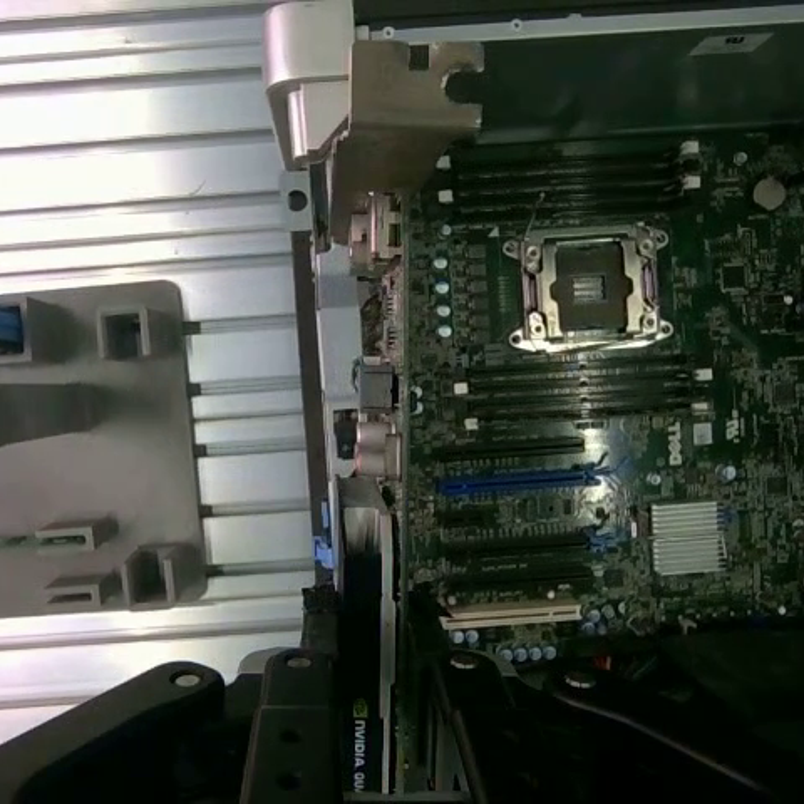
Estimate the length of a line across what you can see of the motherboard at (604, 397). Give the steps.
Real span ≈ 30.6 cm
Edge pixels: (593, 142), (616, 634)
Span in pixels = √((616 - 593)² + (634 - 142)²) = 493 px
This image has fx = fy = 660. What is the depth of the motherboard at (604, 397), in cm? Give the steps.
Depth = focal length · real span / span in pixels = 660 · 30.6 / 493 = 41.0 cm
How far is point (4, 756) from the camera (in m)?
0.078
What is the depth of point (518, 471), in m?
0.410
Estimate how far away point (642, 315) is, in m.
0.401
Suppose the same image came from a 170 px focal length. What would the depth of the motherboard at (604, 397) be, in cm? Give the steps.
Depth = focal length · real span / span in pixels = 170 · 30.6 / 493 = 10.6 cm
